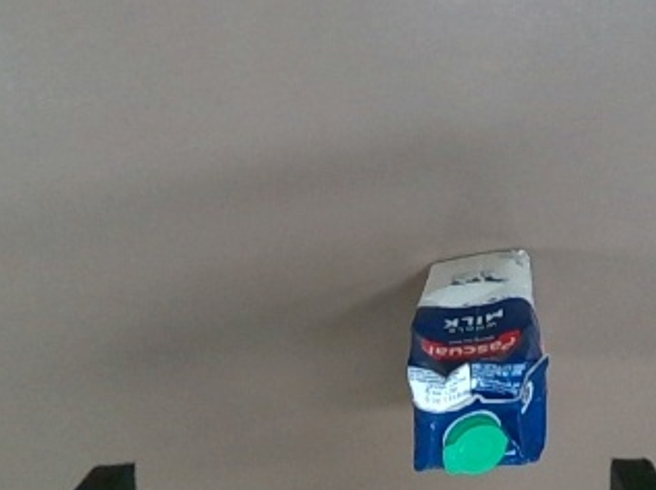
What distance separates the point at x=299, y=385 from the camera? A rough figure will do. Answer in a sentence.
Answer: That's 25 inches.
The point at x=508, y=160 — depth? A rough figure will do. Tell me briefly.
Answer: 22 inches or so.
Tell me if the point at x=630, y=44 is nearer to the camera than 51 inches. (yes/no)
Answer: yes
